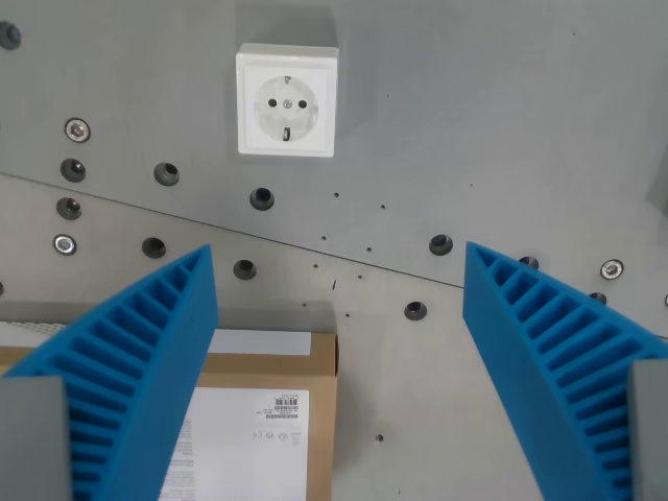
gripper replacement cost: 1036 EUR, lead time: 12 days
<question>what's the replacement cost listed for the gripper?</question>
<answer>The listed replacement cost is 1036 EUR.</answer>
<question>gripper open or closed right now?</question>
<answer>It's open, with the two blue fingers well apart.</answer>
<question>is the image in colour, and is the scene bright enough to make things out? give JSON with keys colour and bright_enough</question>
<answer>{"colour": true, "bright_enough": true}</answer>
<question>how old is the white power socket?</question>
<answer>Can't tell the socket's age from a photo.</answer>
<question>what is distance of the white socket near (x=287, y=101) to the camera</question>
<answer>15.9 inches</answer>
